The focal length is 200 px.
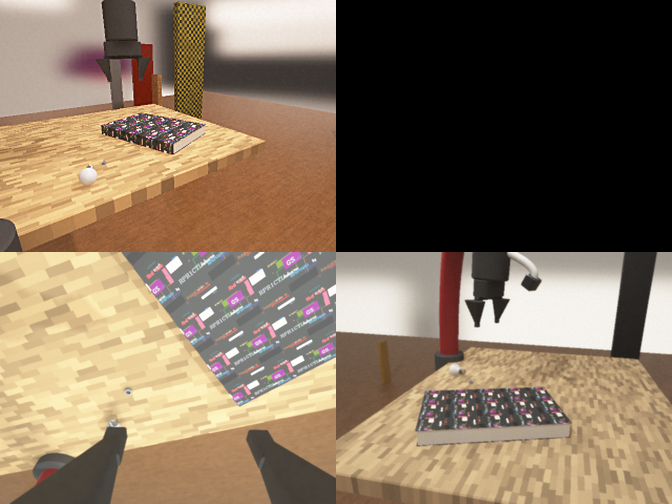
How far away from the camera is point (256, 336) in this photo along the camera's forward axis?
211 millimetres

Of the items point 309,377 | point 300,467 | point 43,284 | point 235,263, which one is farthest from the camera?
point 309,377

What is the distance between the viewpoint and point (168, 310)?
0.646ft

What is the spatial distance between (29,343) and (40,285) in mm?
74

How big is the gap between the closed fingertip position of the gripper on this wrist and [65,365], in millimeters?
220

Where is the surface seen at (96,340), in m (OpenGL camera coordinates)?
(-0.088, 0.046, -0.243)

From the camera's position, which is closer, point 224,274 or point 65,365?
point 224,274

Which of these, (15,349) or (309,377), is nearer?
(15,349)

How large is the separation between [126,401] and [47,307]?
0.500ft

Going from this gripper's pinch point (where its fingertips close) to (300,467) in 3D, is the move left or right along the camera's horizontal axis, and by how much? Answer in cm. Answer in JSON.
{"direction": "right", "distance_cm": 3.9}

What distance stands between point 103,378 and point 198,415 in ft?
0.50

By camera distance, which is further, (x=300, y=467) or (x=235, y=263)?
(x=235, y=263)

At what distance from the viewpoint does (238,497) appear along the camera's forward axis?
2.05 metres

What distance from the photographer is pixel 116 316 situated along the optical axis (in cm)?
22.7

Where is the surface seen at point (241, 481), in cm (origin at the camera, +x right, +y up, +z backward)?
(69.8, -98.8, -190.1)

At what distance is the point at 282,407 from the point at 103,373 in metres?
0.27

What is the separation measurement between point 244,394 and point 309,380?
10.1 cm

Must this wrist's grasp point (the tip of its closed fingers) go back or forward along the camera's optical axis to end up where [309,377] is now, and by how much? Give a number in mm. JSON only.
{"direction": "forward", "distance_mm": 169}

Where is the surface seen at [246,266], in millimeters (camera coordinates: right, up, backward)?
(69, 99, -176)

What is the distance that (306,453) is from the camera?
167.6cm

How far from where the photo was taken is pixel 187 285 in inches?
7.27

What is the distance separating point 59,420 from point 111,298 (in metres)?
0.21

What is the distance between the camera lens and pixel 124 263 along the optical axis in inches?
7.84

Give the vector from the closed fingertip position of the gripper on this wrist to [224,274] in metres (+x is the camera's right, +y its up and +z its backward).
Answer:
(0.041, 0.122, -0.078)

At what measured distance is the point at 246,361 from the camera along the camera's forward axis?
0.744 feet

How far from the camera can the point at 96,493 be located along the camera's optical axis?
6.4 cm

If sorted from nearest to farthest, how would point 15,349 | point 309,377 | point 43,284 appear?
point 43,284, point 15,349, point 309,377
